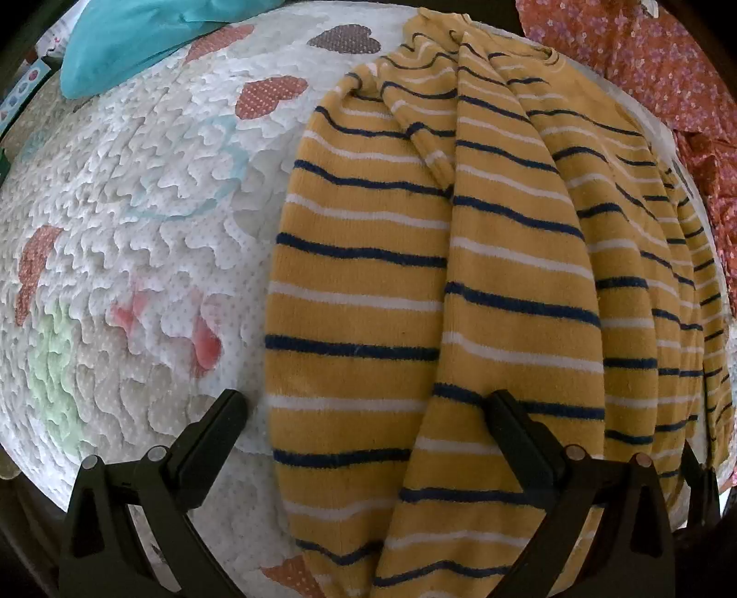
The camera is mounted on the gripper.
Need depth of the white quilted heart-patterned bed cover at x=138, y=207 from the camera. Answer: 0.130 metres
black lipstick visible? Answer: No
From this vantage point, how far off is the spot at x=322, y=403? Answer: 0.095 metres
